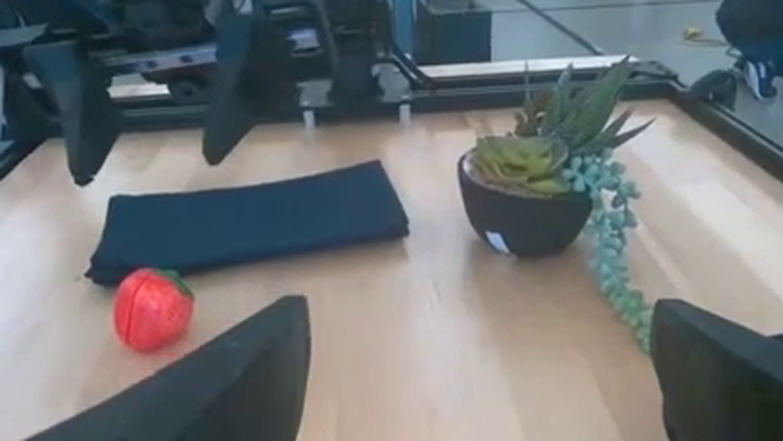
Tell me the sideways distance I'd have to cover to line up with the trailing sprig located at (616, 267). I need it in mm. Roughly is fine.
119 mm right
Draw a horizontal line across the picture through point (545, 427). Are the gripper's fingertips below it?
no
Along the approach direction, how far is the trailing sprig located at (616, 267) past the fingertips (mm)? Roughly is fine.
272 mm
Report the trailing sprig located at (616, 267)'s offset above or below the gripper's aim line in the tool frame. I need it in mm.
103 mm down
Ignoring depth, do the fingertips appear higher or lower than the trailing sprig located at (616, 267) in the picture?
lower
